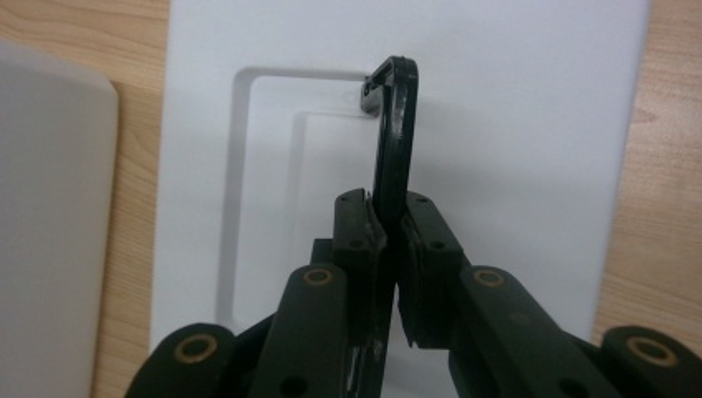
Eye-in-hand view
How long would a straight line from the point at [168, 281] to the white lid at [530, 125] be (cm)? 15.8 cm
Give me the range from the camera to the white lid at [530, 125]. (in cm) 12.4 cm
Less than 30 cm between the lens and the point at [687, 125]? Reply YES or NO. YES
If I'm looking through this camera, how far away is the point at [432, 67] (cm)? 12.8 cm
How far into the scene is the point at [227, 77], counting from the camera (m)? 0.142 m
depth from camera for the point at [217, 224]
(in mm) 149 mm
